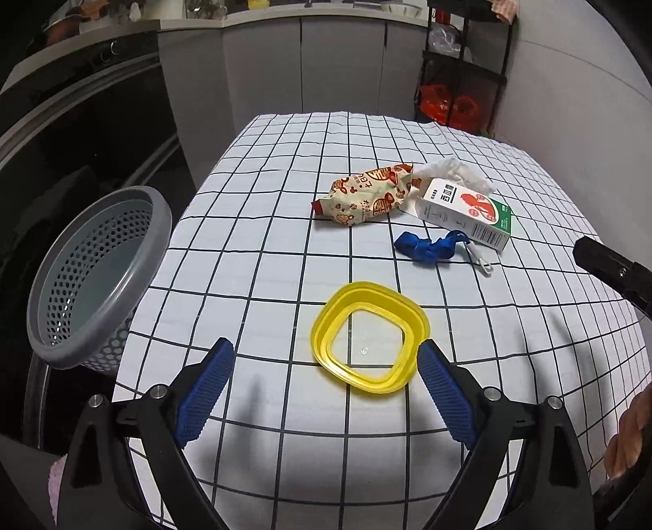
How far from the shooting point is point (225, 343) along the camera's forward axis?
0.333 feet

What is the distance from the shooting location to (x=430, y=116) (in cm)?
75.8

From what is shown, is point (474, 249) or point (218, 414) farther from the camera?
point (474, 249)

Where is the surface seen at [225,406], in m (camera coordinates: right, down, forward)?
(-0.066, 0.087, 0.136)

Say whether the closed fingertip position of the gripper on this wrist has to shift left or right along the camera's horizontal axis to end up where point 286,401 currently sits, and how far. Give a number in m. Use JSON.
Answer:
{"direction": "left", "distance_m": 0.025}

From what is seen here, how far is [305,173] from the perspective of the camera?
0.975ft

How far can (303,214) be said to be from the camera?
24.8 centimetres

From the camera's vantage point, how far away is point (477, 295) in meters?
0.188

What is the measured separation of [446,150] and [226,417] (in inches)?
18.44

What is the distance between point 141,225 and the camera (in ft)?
1.005

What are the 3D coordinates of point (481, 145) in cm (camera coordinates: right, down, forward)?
(33.3, -27.5, 41.0)

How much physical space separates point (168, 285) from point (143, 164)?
52.7 cm

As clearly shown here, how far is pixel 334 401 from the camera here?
0.466ft

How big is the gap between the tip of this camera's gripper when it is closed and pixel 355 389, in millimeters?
47

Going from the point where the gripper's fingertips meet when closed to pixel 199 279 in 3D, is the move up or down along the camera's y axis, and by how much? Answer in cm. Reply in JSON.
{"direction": "up", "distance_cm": 2.9}

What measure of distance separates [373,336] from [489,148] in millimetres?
510

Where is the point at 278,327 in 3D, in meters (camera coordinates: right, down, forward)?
(-0.035, 0.039, 0.173)

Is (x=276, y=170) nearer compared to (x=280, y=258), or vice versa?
(x=280, y=258)

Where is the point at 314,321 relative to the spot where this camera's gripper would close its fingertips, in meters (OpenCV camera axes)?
(-0.008, 0.000, 0.046)

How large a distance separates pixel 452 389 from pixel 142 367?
0.203 meters

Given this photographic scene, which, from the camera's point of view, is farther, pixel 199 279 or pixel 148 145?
pixel 148 145

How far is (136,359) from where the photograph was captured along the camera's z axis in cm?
14.7

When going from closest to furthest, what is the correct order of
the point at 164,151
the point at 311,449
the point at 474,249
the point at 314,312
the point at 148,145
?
the point at 311,449 < the point at 314,312 < the point at 474,249 < the point at 148,145 < the point at 164,151

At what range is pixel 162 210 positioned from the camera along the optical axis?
8.93 inches

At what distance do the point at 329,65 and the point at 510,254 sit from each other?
1079 millimetres

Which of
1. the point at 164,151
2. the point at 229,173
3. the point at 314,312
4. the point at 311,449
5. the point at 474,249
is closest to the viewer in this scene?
the point at 311,449

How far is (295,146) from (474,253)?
0.293m
